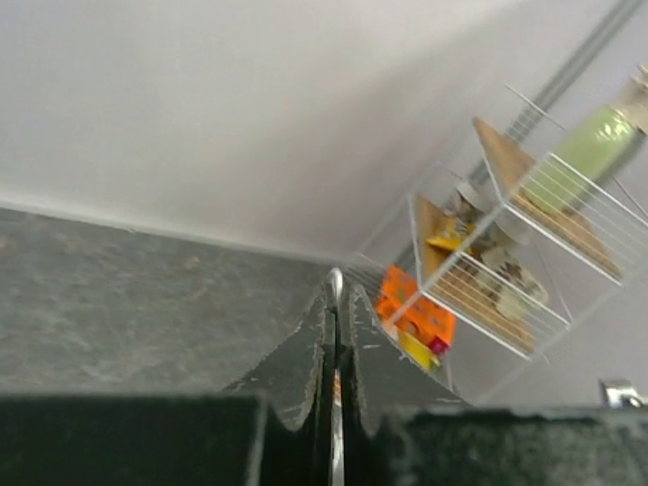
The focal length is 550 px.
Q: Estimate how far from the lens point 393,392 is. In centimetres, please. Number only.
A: 8.0
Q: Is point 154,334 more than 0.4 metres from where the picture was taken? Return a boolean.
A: true
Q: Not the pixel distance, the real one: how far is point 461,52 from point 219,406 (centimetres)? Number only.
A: 95.8
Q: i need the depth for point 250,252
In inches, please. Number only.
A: 39.3
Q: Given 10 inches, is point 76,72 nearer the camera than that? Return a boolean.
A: false
